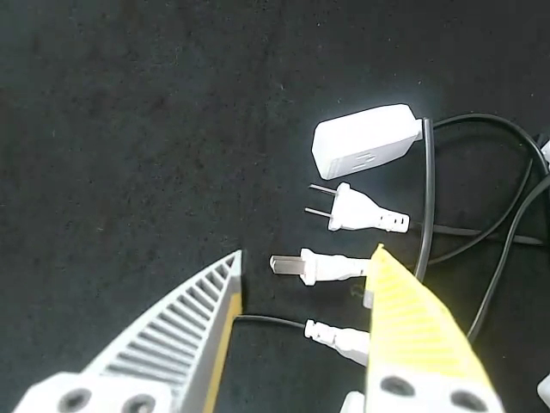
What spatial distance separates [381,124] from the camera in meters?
0.19

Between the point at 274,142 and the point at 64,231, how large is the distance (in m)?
0.12

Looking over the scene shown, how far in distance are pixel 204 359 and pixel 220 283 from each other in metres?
0.03

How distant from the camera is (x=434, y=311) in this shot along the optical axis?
0.10m

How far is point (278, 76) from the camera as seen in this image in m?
0.23

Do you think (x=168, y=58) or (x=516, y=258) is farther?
(x=168, y=58)

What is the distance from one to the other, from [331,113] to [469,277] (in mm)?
112

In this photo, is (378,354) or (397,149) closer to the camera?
(378,354)

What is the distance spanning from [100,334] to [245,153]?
11.6cm

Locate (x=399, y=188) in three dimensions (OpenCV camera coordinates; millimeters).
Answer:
(71, -7, 208)

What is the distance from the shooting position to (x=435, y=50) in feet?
0.78

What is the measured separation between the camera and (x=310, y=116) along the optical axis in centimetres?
22.4

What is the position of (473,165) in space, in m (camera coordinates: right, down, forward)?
(0.112, -0.019, 0.212)

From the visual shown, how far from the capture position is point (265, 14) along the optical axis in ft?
0.82

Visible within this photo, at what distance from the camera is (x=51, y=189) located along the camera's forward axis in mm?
212

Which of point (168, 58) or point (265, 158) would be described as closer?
point (265, 158)

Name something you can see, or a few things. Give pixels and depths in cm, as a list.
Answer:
- white two-prong plug (320, 269): 18.1 cm
- white outlet socket (365, 142): 18.9 cm

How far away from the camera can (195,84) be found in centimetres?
23.2
